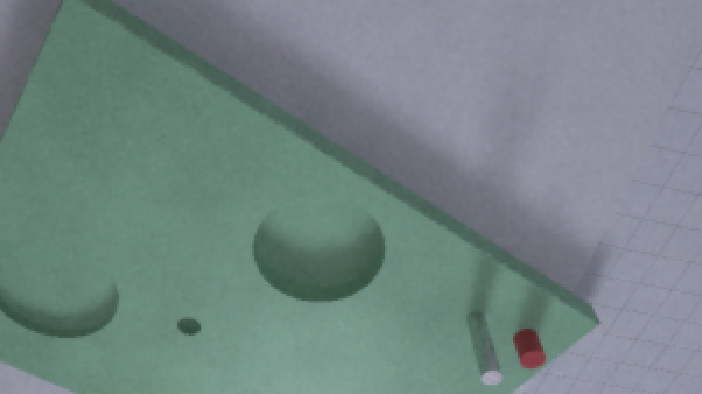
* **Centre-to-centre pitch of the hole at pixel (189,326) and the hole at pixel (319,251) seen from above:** 5 centimetres
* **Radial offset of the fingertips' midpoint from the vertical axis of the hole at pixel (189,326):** 5 centimetres
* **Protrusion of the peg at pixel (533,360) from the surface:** 1 centimetre
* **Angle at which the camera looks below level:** 59°
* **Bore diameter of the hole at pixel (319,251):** 4 centimetres
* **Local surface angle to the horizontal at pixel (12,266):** 0°
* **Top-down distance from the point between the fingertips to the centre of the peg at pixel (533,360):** 7 centimetres
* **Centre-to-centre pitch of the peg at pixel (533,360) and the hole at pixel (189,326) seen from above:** 10 centimetres
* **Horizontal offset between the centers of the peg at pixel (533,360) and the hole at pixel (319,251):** 7 centimetres
